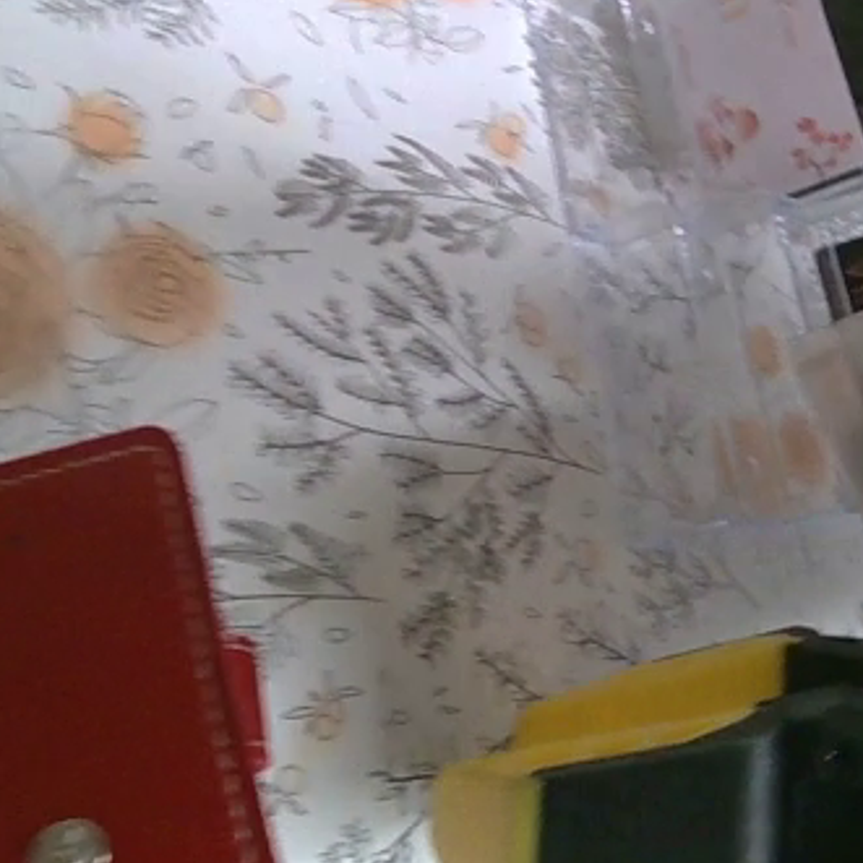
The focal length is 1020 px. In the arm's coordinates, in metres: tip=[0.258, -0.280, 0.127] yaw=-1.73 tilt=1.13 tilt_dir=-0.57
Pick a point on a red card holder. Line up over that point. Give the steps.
Red card holder: pixel (45, 572)
Spot straight below the gripper: (138, 720)
Gap right in the image: about -0.015 m
Gap up in the image: about 0.018 m
Image right, in the arm's axes = (cos(yaw), sin(yaw)) = (cos(-1.73), sin(-1.73)) = (-0.159, -0.987)
Image up, in the arm's axes = (-sin(yaw), cos(yaw)) = (0.987, -0.159)
Move = gap right * image right + gap up * image up = -0.015 * (-0.159, -0.987) + 0.018 * (0.987, -0.159) = (0.020, 0.012) m
Goal = tip + move = (0.258, -0.280) + (0.020, 0.012) = (0.278, -0.268) m
Distance to move = sqrt(0.020^2 + 0.012^2) = 0.023 m
Lined up before the move (within 0.02 m)? 0.023 >= 0.02, so no
